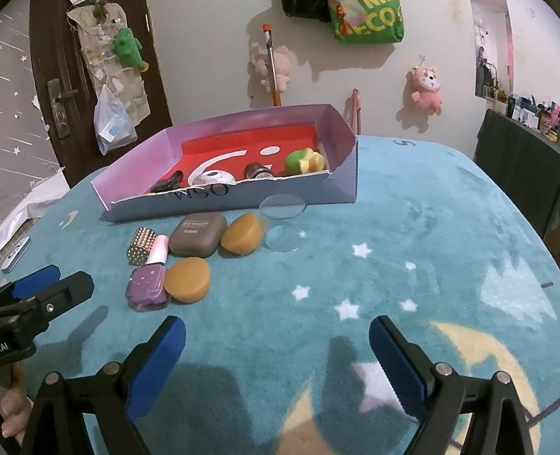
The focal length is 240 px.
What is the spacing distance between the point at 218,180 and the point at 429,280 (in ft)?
0.77

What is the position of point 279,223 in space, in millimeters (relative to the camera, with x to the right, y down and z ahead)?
(-1, -3, 186)

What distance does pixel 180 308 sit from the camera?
0.531 feet

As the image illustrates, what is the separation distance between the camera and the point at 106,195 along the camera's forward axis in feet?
0.87

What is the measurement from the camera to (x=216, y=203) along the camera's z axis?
249 mm

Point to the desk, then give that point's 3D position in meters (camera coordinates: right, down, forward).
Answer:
(434,234), at (0.143, 0.003, 0.192)

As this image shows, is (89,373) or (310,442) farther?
(89,373)

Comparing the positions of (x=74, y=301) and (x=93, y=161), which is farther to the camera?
(x=93, y=161)

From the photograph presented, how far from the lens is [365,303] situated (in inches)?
5.83

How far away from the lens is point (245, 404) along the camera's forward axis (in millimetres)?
104

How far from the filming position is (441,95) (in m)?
0.92

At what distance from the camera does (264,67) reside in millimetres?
973

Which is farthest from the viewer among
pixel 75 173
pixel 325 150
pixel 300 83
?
pixel 300 83

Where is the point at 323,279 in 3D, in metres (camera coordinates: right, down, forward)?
(0.031, 0.037, 0.169)

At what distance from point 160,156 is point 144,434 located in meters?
0.43

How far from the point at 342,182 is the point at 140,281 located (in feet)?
0.65

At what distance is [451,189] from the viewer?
0.25 metres

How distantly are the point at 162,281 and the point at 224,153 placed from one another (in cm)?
30.0
